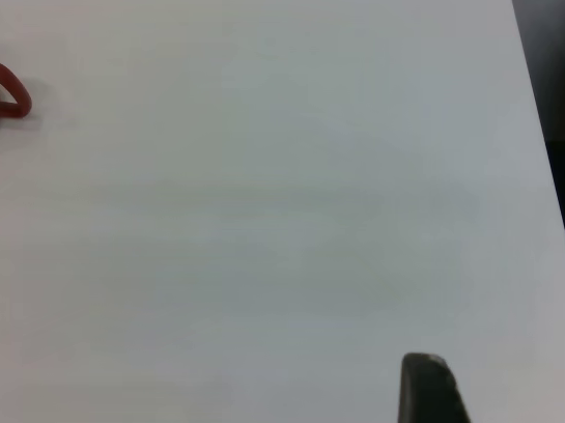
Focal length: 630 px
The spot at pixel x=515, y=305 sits 0.496 meters from the camera.
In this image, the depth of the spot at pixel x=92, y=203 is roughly 0.544 meters.
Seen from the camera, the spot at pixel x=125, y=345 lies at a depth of 0.480 meters.
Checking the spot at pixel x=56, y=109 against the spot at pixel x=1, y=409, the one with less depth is the spot at pixel x=1, y=409.
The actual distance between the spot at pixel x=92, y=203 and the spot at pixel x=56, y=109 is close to 0.114 meters.
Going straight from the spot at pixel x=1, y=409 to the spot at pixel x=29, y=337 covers 0.055 meters.
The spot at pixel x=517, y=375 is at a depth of 0.468 meters.
